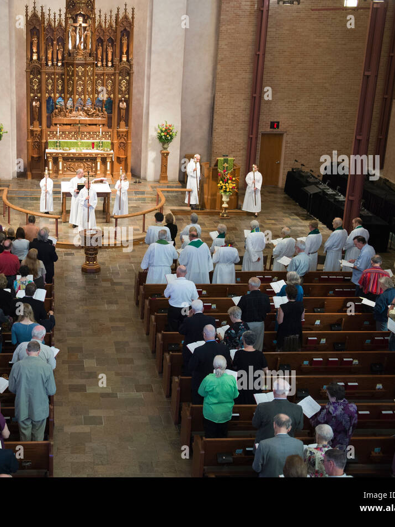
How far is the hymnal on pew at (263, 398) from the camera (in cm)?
719.9
